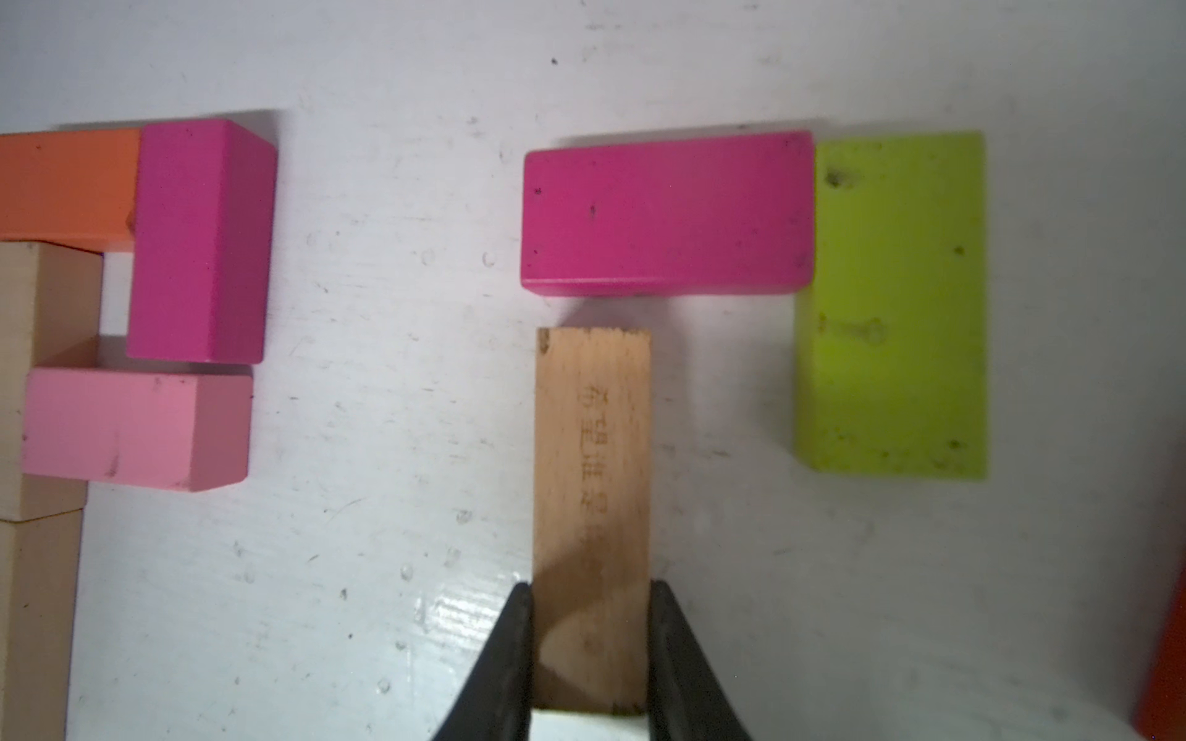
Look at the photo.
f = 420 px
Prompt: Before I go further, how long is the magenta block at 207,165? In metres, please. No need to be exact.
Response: 0.06

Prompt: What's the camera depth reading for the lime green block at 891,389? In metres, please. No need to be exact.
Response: 0.08

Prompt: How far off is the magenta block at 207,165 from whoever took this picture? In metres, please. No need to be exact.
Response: 0.11

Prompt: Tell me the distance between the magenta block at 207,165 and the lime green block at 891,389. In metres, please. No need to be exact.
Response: 0.17

